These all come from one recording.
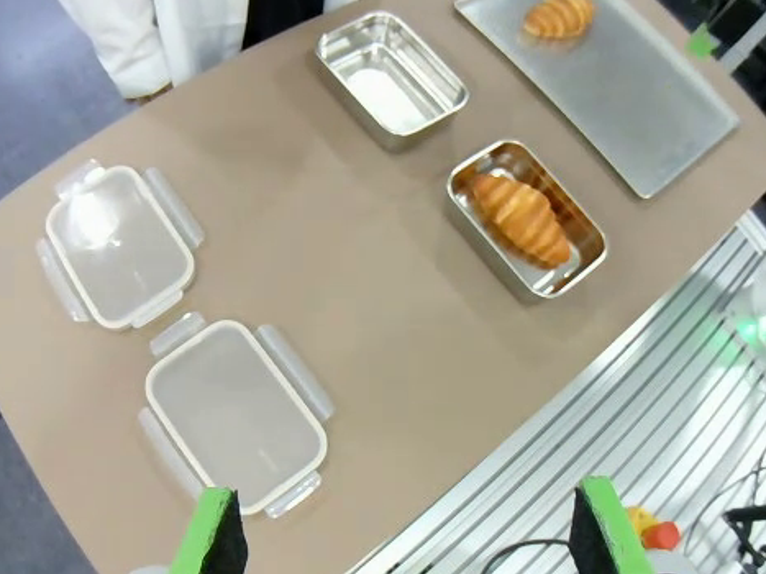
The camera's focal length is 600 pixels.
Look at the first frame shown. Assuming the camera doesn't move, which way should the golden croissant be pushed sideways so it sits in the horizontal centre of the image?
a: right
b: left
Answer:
b
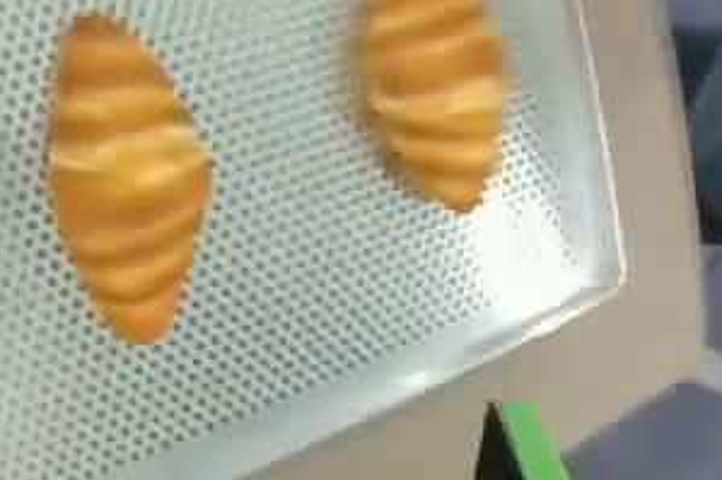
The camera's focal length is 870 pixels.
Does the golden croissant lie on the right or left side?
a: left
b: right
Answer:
a
